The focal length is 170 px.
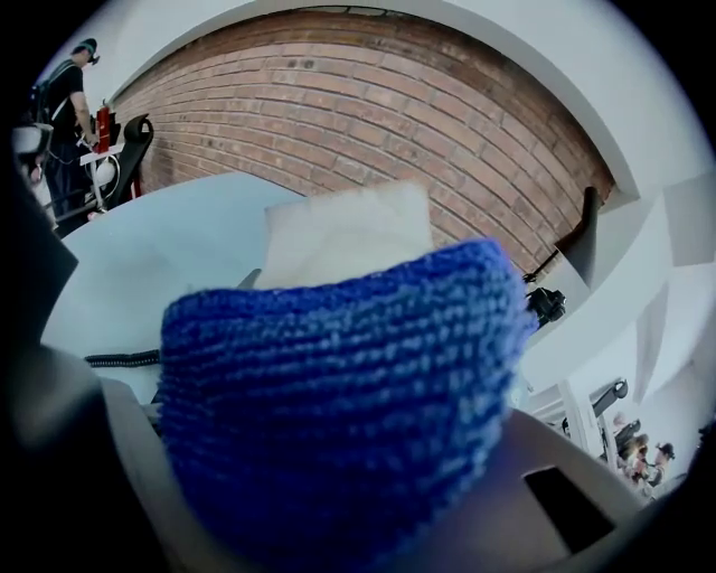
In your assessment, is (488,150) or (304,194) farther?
(304,194)

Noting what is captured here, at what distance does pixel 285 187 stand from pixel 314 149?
17.9 centimetres

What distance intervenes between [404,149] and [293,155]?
1.193 feet

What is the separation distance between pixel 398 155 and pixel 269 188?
44.3cm

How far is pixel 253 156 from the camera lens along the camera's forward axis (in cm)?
49.8

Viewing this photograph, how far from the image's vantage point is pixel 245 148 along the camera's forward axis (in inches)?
19.07

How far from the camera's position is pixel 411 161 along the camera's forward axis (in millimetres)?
401

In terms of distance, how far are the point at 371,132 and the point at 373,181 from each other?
145mm

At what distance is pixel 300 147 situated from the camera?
1.476ft

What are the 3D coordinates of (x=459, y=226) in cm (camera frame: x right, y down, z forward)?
(30.6, -18.1, 45.9)

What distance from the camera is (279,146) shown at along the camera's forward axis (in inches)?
18.11

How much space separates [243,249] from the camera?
0.290 meters

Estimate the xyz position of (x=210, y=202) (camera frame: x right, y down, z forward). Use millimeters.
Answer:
(-410, -231, 350)

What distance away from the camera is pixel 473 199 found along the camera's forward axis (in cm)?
40.3

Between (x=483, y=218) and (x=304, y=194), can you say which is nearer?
(x=483, y=218)

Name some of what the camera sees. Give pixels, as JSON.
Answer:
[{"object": "cloth", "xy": [346, 392]}]

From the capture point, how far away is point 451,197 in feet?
1.385

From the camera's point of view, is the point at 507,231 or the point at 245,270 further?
the point at 507,231
